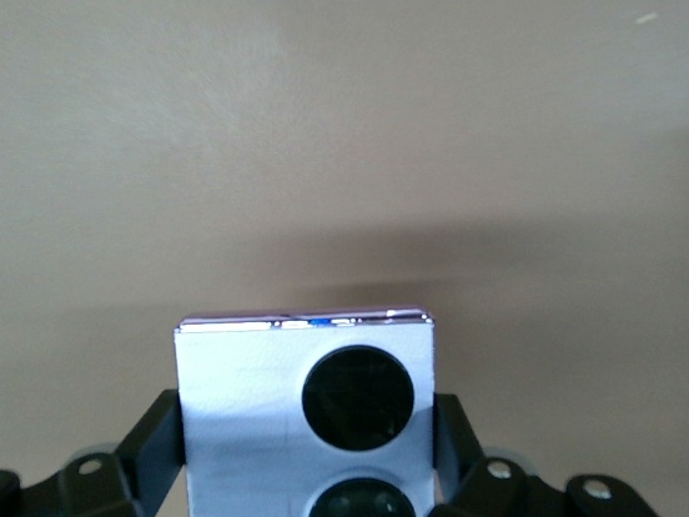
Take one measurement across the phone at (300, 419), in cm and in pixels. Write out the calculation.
Physical size: about 7.2 cm
Edge pixels: (182, 419), (432, 419)
Size in pixels = 432 - 182 = 250 px
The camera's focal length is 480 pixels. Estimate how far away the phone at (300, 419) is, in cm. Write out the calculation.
Distance = focal length * physical size / size in pixels = 480 * 7.2 / 250 = 13.8 cm
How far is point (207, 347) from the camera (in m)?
0.137
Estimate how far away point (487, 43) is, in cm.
25.3
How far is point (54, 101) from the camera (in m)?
0.248
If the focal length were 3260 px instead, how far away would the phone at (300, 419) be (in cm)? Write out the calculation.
Distance = focal length * physical size / size in pixels = 3260 * 7.2 / 250 = 93.9 cm
